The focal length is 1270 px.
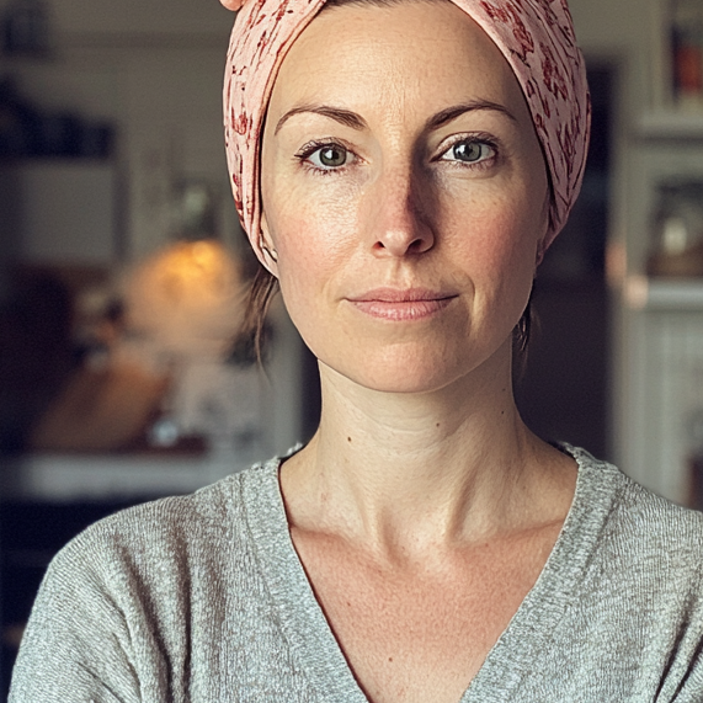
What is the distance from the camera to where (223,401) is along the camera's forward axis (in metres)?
3.96

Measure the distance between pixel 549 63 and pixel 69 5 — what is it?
313cm

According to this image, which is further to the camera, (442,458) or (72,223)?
(72,223)

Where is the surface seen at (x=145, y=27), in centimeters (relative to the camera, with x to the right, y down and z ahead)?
(-60, -95, 374)

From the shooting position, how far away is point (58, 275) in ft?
13.1

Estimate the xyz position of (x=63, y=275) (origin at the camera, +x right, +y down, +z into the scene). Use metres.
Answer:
(-0.89, -0.24, 4.00)

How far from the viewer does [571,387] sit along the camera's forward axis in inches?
226

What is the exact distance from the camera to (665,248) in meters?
3.50

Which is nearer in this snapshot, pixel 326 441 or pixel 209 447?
pixel 326 441

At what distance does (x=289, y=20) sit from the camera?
0.90m

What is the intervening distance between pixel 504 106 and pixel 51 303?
3.26 meters

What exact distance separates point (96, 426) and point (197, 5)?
4.26ft

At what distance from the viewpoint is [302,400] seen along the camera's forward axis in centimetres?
398

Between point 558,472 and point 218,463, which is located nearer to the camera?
point 558,472

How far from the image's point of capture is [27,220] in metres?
3.92

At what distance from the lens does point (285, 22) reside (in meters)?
0.90

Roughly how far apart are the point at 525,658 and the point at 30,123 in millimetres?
3320

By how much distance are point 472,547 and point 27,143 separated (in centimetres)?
319

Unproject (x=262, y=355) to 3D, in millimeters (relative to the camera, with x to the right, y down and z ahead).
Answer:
(-80, 3, 1156)

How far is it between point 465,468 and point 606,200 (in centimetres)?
439

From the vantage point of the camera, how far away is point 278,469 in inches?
42.1
